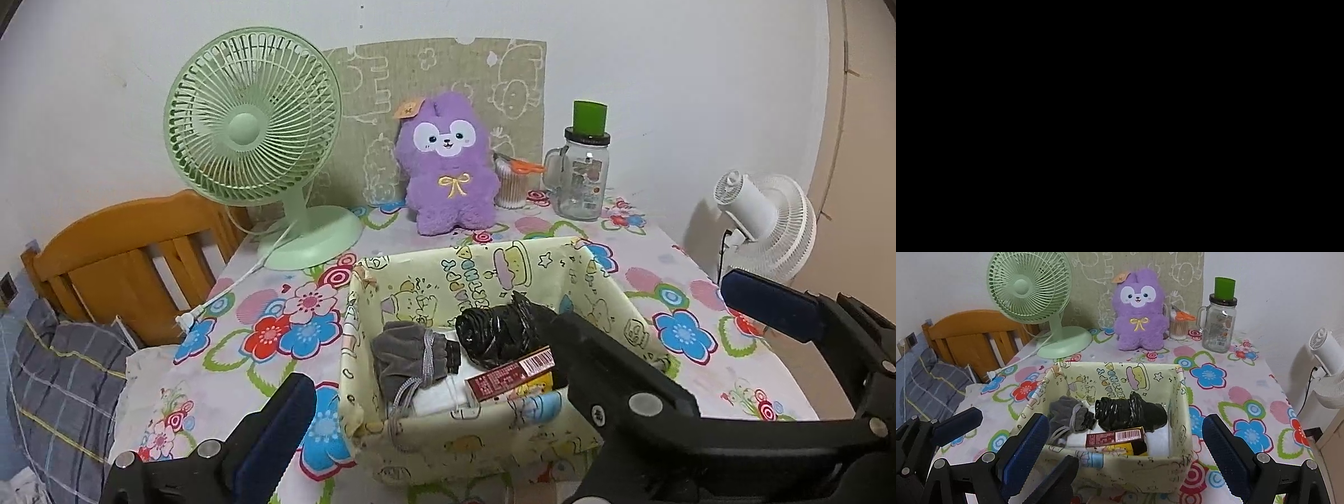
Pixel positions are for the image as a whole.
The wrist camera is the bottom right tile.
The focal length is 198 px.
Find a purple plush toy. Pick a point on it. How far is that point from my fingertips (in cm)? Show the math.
Where the fingertips would meet: at (1126, 415), depth ≈ 12.9 cm
Purple plush toy: at (1139, 311), depth ≈ 47.5 cm
Ahead = object depth - fingertip depth = 47.5 - 12.9 = 34.6 cm
Right of the fingertips ≈ 3.6 cm
Down from the fingertips ≈ -15.8 cm
Distance = √(ahead² + right² + down²) = √(34.6² + 3.6² + (-15.8)²) = 38.2 cm
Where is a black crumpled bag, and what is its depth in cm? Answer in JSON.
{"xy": [1130, 414], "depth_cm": 26.1}
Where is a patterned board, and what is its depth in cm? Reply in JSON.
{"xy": [1136, 260], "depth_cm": 51.4}
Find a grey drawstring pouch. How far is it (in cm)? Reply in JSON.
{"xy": [1069, 417], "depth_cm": 25.8}
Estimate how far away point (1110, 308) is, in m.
0.608
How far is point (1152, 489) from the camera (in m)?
0.199
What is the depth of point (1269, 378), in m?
0.371
